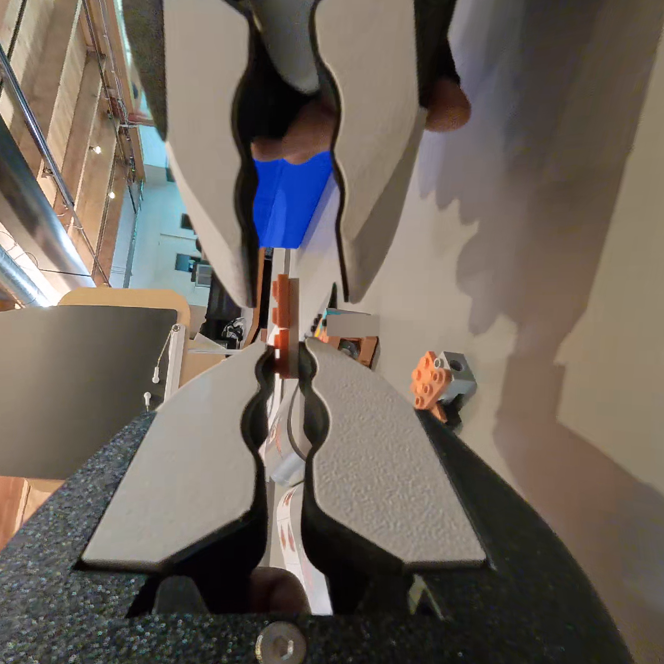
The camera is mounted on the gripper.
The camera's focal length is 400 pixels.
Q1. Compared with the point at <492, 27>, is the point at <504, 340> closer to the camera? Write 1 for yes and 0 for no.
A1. 1

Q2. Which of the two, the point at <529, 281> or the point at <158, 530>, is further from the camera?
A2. I'd go with the point at <529, 281>.

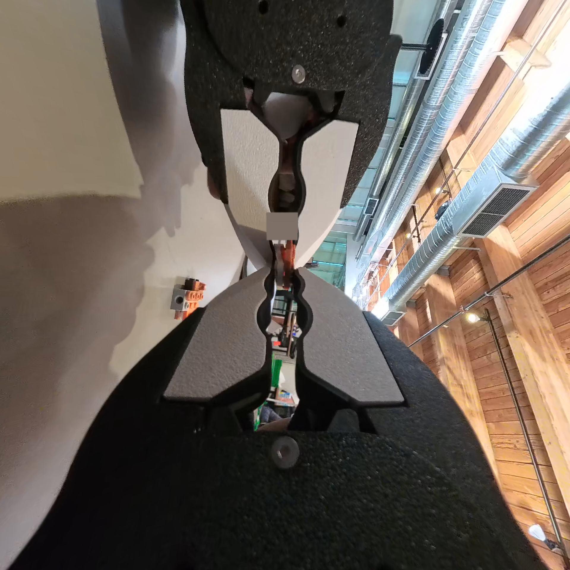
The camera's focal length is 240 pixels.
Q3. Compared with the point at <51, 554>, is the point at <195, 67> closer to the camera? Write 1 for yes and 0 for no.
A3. 0

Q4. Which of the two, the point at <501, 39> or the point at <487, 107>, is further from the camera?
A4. I'd go with the point at <487, 107>.

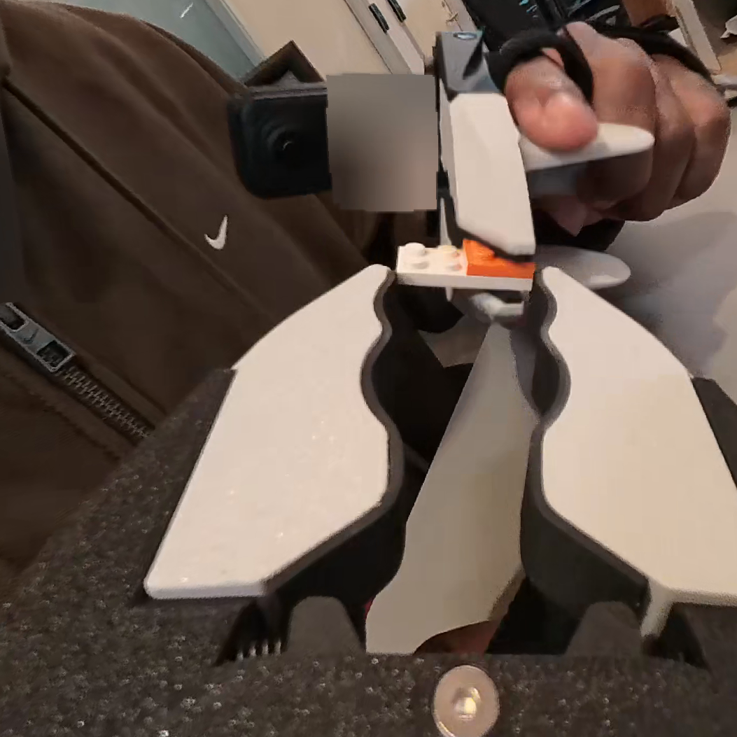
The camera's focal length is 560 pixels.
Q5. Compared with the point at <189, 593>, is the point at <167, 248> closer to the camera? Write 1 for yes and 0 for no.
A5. 0

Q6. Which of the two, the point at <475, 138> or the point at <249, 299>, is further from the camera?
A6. I'd go with the point at <249, 299>.

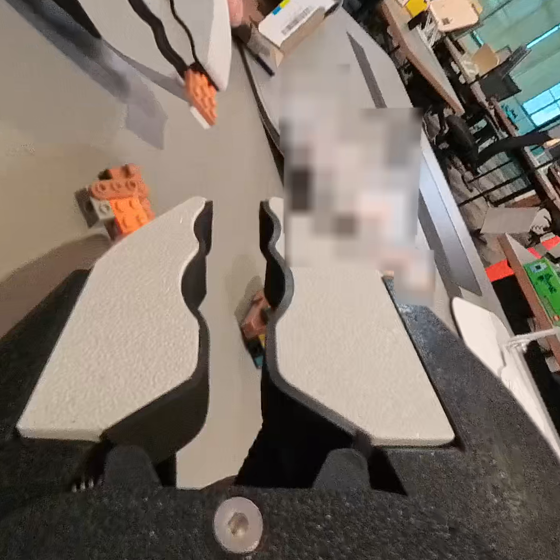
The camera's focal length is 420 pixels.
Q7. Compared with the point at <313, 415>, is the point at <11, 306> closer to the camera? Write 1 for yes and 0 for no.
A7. 0

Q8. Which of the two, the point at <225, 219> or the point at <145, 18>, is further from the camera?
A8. I'd go with the point at <225, 219>.

